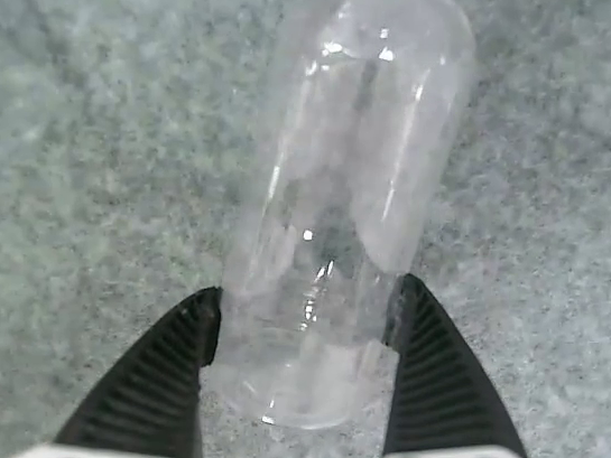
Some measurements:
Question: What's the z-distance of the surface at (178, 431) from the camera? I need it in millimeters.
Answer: About 85 millimeters.

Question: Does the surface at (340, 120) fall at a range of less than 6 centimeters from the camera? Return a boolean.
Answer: False

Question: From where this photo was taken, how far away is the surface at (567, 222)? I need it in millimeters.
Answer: About 141 millimeters.

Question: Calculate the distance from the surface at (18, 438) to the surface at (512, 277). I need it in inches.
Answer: About 6.1 inches.

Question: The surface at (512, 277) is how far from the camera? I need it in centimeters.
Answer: About 14.6 centimeters.

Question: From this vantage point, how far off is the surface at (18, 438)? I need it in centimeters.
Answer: About 15.5 centimeters.

